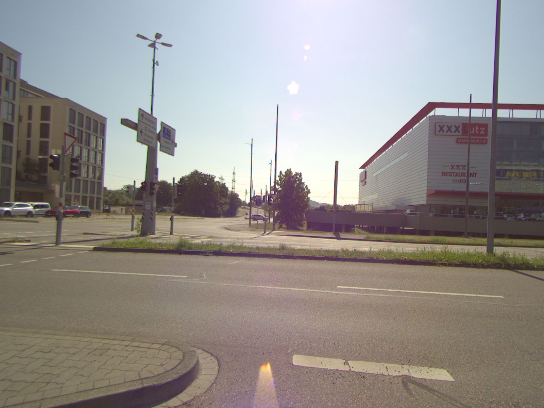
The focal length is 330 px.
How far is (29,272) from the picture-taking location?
7.07 meters

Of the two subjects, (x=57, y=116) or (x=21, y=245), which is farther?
(x=57, y=116)

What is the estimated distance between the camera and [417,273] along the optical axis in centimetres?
799

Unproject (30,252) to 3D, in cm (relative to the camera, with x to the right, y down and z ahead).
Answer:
(-700, 135, 1006)

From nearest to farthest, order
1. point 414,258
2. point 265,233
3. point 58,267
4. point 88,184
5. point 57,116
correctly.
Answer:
1. point 58,267
2. point 414,258
3. point 265,233
4. point 57,116
5. point 88,184

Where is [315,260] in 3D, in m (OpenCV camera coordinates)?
(1.26, 1.57, 9.65)

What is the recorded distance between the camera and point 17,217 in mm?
30174

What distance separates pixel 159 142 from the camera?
21.2 meters

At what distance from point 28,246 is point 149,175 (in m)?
9.52

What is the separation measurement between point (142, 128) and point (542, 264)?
741 inches

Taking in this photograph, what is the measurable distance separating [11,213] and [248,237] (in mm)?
27765

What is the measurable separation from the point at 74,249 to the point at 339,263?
8.37 m

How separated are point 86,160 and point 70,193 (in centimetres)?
894

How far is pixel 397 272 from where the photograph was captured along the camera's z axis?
26.5ft

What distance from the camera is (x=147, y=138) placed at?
64.3 feet

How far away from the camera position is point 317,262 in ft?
30.4

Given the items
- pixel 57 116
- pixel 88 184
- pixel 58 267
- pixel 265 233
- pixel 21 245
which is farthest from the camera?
pixel 88 184

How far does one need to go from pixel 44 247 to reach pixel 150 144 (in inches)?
384

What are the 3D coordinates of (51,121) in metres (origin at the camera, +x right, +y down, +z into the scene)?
(-45.71, -16.41, 72.17)

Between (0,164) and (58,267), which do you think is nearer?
(58,267)

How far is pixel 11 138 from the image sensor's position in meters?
59.4

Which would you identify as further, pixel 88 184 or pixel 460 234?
pixel 88 184

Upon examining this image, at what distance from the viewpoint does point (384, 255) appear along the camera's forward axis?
32.9ft
